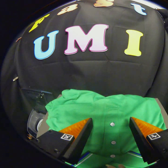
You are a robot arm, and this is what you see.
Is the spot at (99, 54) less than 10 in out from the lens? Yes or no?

no

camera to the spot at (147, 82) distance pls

592 mm

